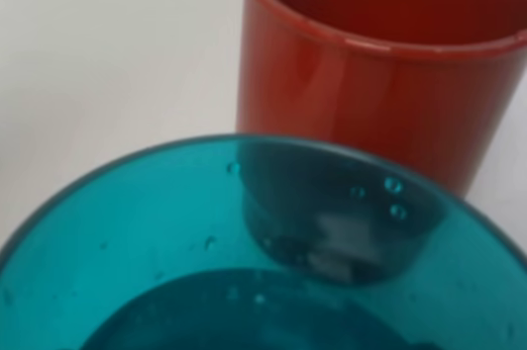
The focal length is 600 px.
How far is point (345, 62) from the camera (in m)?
0.138
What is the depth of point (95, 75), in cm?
27.5
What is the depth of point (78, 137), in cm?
24.3
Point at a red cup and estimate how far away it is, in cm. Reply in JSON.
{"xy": [368, 92], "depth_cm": 14.1}
